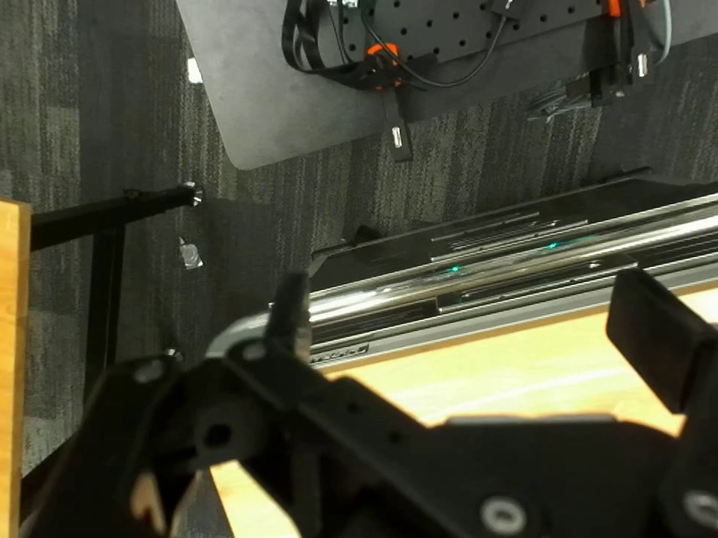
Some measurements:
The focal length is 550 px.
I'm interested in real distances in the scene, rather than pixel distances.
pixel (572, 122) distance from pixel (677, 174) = 0.9 feet
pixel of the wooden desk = (532, 366)
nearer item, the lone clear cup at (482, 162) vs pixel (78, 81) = no lone clear cup in this image
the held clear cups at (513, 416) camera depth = not visible
